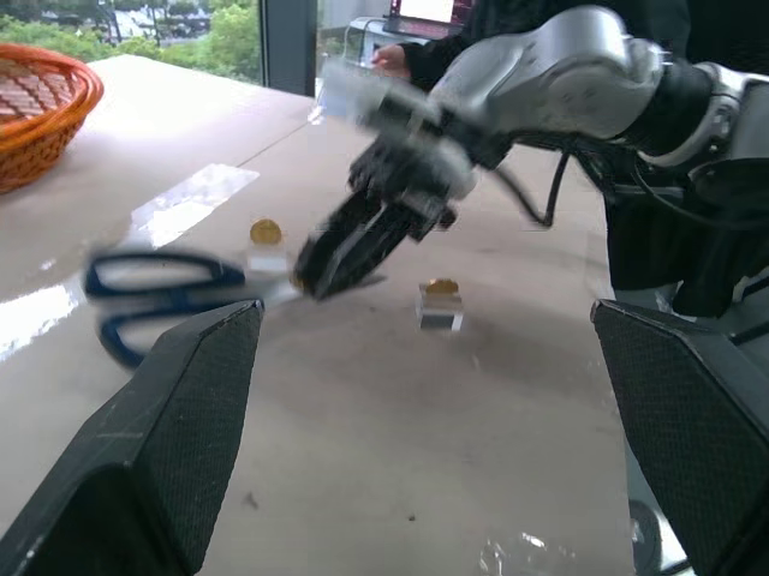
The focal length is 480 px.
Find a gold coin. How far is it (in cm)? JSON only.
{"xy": [266, 233], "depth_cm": 35.4}
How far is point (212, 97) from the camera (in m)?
0.66
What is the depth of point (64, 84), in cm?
48.4
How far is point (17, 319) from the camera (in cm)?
28.2
